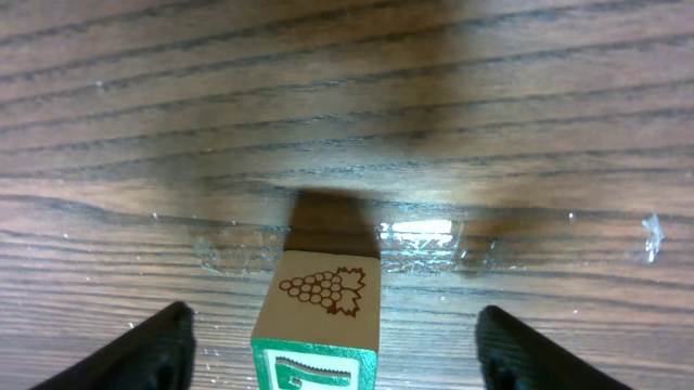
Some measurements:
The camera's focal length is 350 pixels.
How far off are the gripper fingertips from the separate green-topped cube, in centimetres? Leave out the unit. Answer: 1.8
